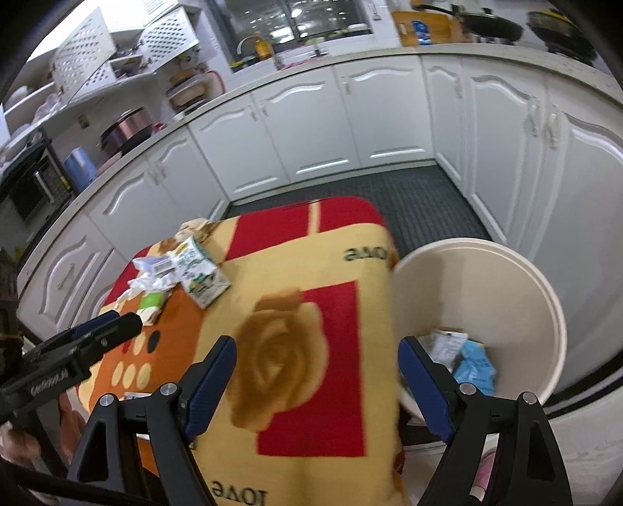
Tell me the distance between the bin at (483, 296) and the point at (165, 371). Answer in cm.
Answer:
Straight line: 47 centimetres.
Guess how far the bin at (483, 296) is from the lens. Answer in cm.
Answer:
Estimated at 33 centimetres.
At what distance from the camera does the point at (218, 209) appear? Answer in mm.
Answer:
Estimated at 1426 millimetres.
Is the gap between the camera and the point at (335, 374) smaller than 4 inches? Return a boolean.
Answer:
false
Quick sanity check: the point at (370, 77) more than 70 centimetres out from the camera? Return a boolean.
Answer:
true
